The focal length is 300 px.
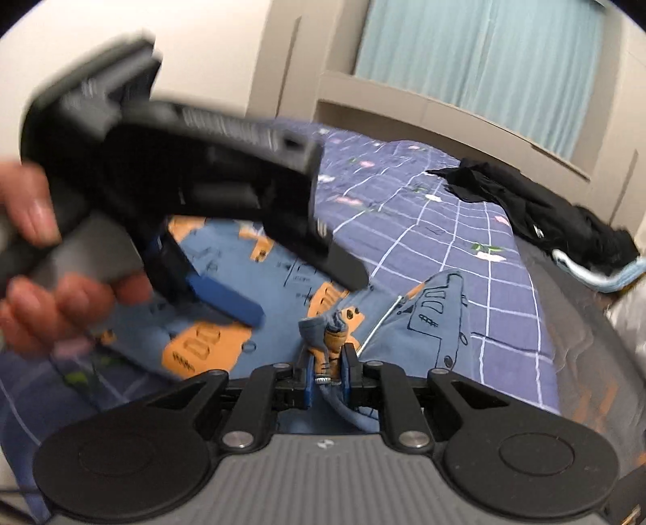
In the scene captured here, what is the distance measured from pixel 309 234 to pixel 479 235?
1.541ft

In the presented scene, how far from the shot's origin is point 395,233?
1.297 feet

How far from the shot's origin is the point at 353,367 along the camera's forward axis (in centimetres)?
10.6

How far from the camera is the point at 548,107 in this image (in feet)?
4.65

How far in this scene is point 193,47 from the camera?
3.911 ft

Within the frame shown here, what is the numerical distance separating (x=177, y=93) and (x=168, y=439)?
1.87 m

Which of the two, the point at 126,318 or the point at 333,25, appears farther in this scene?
the point at 333,25

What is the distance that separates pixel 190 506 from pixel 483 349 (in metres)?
0.27

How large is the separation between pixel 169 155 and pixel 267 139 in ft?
0.11

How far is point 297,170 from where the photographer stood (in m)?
0.09

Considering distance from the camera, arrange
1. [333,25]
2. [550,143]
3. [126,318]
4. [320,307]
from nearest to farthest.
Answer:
1. [126,318]
2. [320,307]
3. [333,25]
4. [550,143]

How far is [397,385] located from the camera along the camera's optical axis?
3.16 inches

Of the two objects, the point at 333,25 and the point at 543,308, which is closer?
the point at 543,308

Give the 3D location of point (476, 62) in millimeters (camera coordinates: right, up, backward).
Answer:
(1062, 1540, -1501)

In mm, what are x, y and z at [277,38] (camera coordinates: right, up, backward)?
(-340, 1661, -1541)

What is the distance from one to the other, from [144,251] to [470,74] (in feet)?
7.64

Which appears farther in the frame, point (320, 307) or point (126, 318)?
point (320, 307)

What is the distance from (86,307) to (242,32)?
2.17m

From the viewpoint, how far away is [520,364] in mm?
236

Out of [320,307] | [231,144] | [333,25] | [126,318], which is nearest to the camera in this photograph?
[231,144]

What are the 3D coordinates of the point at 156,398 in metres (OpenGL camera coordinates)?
(-0.044, -0.031, -0.065)

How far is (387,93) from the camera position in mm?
1529

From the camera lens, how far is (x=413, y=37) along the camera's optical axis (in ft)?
5.21
